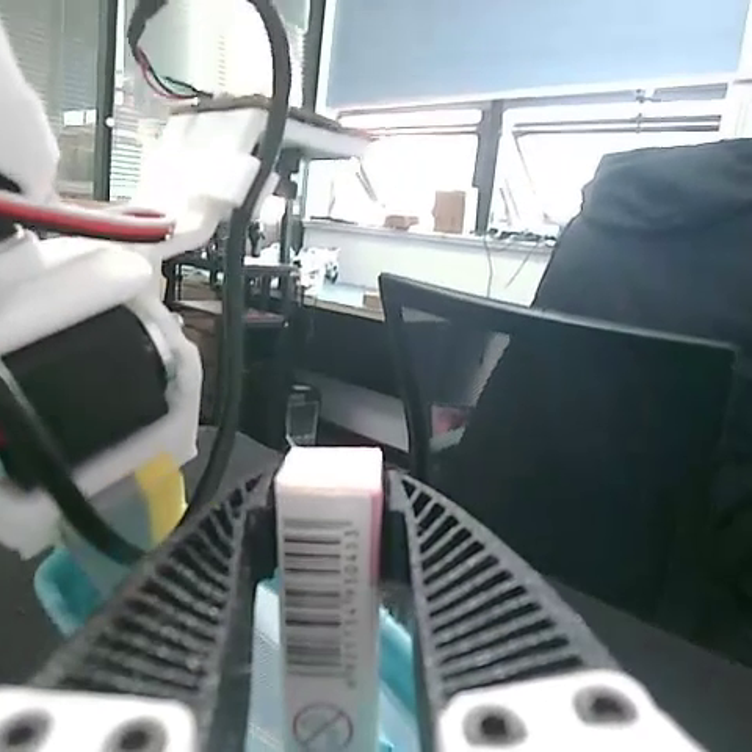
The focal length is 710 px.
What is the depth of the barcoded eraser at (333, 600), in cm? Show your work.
Real span ≈ 1.7 cm
Edges: (281, 600), (378, 600)
Span in pixels = 378 − 281 = 97 px
Depth = focal length × real span / span in pixels = 710 × 1.7 / 97 = 12.4 cm
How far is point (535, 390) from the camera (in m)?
0.728
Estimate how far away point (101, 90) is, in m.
2.962
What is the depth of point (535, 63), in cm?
241.1
